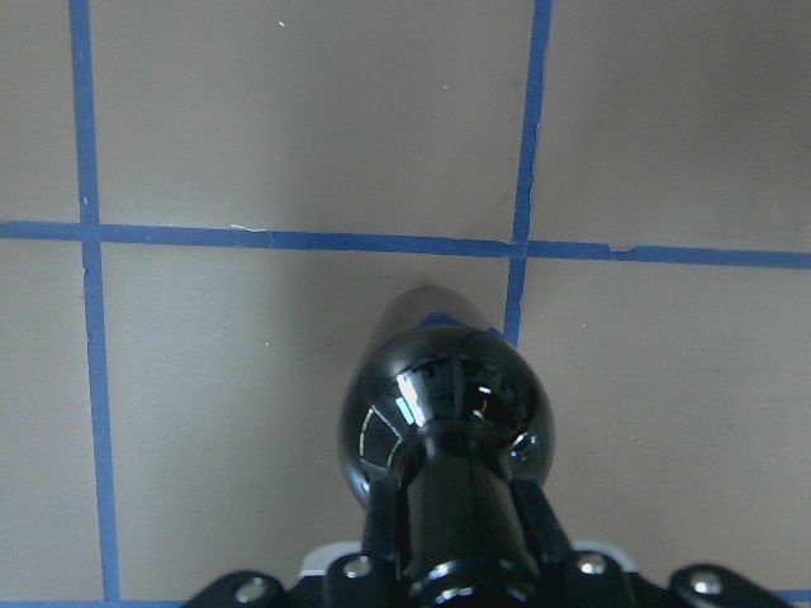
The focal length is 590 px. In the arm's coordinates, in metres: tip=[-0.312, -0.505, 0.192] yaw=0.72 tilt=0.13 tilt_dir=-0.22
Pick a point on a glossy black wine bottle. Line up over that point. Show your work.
Glossy black wine bottle: pixel (445, 407)
Spot straight below the gripper: (405, 335)
Error right in the image ≈ 0.001 m
Error up in the image ≈ 0.022 m, after correcting for the viewing angle (in raw pixels, the point is below the landing spot)
Image right, in the arm's axes = (cos(yaw), sin(yaw)) = (cos(0.72), sin(0.72)) = (0.752, 0.659)
Image up, in the arm's axes = (-sin(yaw), cos(yaw)) = (-0.659, 0.752)
Move = error right × image right + error up × image up = 0.001 × (0.752, 0.659) + 0.022 × (-0.659, 0.752) = (-0.014, 0.017) m
Target = tip + move = (-0.312, -0.505) + (-0.014, 0.017) = (-0.326, -0.488) m
Length of the move = √((-0.014)² + 0.017²) = 0.022 m
Lined up before moving (within 0.02 m)? 0.022 ≥ 0.02, so no
